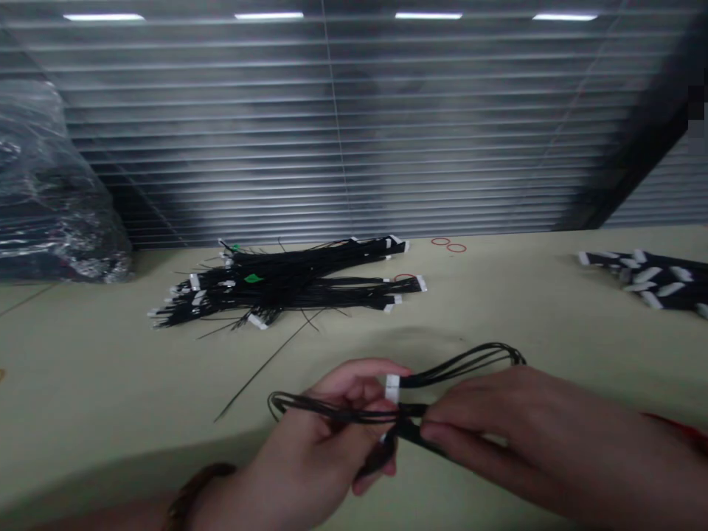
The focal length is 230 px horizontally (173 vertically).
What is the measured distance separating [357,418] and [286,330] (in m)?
0.166

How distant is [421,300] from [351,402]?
18.7 cm

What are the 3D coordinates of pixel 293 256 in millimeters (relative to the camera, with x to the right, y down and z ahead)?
(-104, -21, 412)

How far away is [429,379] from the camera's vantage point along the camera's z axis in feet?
0.504

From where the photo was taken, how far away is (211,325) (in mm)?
297

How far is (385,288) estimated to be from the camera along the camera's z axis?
0.329 metres

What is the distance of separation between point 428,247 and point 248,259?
332mm

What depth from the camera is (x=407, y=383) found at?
0.506ft

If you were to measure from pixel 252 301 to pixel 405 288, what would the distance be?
213 millimetres

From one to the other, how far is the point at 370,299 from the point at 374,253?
14.0cm

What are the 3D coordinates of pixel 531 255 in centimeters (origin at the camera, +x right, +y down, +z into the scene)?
(32.0, -2.4, 40.5)

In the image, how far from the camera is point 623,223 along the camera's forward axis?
0.486 m

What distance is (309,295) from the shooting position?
1.081 ft

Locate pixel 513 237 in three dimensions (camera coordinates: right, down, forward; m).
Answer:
(0.338, -0.080, 0.478)

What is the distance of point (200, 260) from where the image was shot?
45.9 centimetres

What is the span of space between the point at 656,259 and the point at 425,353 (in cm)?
38.0

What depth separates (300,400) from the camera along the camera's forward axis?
148mm

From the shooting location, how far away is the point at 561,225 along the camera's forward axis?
0.484 metres
